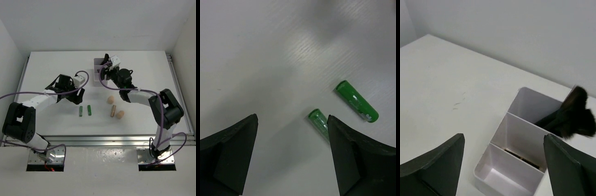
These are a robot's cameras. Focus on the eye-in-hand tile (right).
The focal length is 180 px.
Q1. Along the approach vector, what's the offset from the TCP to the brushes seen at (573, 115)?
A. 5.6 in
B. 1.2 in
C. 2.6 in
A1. C

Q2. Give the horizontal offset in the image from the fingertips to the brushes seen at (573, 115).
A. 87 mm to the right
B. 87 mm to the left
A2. A

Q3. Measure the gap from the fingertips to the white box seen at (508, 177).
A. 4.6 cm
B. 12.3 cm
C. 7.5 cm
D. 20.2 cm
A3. D

